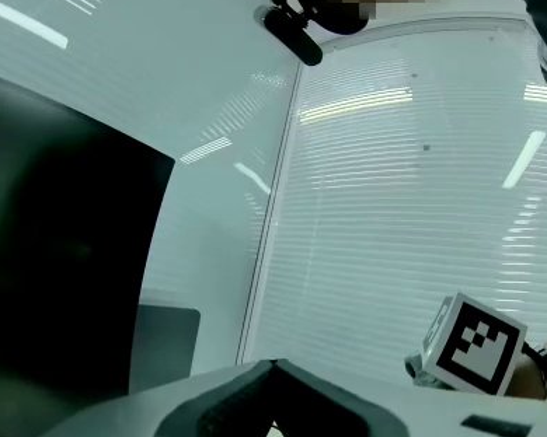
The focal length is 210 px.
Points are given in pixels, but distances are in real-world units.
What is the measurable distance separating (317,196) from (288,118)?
15.18 inches

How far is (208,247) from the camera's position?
0.522 metres

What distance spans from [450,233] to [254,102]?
684 mm

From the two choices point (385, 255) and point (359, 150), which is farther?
point (359, 150)

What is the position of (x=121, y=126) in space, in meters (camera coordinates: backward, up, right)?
(-0.351, 0.188, -0.288)

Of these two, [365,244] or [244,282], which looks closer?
[365,244]

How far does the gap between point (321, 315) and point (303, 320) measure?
58 mm

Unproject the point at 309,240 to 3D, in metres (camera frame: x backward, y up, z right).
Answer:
(-0.646, -0.066, 0.111)

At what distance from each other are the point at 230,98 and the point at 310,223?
0.443 m

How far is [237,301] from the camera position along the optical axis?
1.964 ft

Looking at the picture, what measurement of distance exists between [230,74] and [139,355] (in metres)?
0.753

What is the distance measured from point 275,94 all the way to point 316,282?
2.275ft

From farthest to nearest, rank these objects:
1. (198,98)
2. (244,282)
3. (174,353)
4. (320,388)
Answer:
(244,282) > (198,98) > (174,353) > (320,388)

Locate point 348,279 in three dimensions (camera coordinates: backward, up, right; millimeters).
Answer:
(-542, -162, 206)

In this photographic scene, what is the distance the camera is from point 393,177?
1.884ft

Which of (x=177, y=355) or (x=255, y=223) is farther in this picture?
(x=255, y=223)

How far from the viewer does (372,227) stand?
1.834 ft

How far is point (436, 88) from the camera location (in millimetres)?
585

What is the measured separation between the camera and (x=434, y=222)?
0.477m

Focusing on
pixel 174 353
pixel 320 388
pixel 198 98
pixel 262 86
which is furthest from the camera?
pixel 262 86

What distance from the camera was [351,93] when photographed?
0.764 meters

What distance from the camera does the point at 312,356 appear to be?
0.506 m

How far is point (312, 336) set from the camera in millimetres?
529
